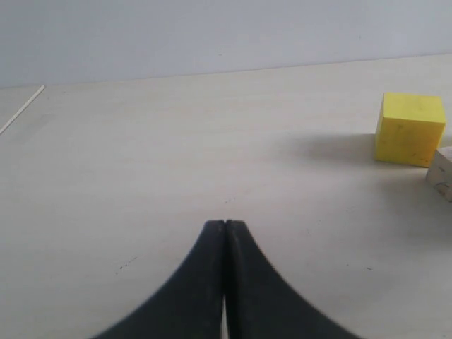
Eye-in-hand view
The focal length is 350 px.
left or right for the tiny pale wood cube located at (440, 171)
right
how far do I still have to push forward to be even with the tiny pale wood cube located at (440, 171)
(Unit: meters)
about 0.225 m
